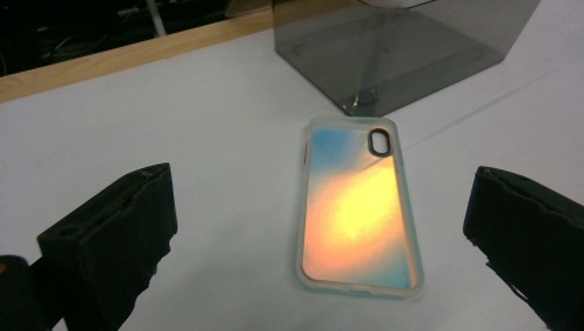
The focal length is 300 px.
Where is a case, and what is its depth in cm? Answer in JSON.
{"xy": [354, 213], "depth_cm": 21.0}
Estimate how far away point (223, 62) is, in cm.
33.4
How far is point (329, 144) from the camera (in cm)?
25.2
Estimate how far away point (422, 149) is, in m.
0.25
